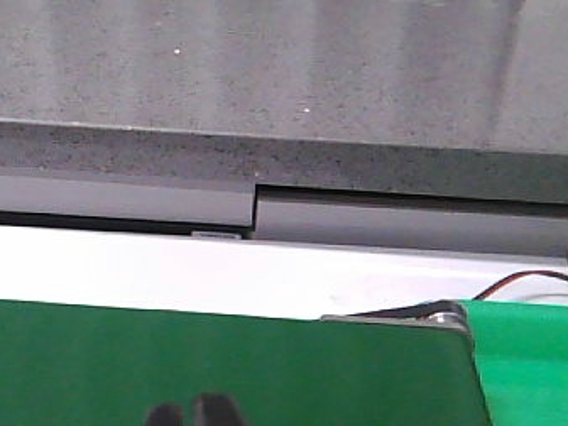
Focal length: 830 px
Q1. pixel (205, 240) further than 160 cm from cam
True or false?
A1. False.

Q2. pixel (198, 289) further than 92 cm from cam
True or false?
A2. False.

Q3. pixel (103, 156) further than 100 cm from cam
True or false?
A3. False.

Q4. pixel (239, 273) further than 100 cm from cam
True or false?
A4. False.

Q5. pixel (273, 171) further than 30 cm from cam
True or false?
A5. True.

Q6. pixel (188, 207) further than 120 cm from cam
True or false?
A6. False.

